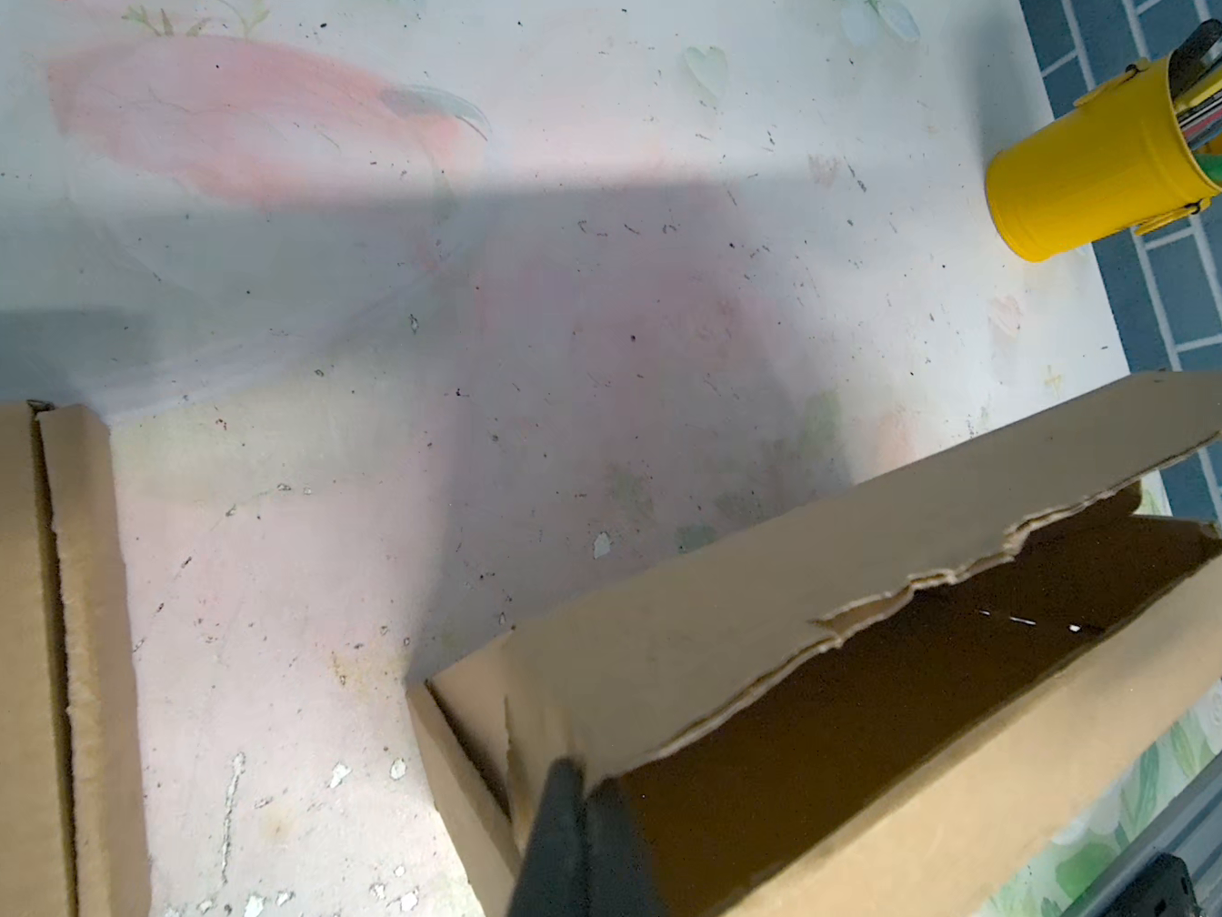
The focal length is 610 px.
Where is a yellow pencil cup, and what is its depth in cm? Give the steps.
Location: (1106, 172)
Endpoints: (1066, 115), (1127, 228)
Apparent span = √((1127 − 1066)² + (228 − 115)²) = 128 px
Actual span ≈ 8.9 cm
Distance from the camera = focal length × actual span ÷ apparent span = 610 × 8.9 ÷ 128 = 42.4 cm
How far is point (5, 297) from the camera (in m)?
0.23
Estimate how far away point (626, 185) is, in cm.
35.2
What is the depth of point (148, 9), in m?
0.27
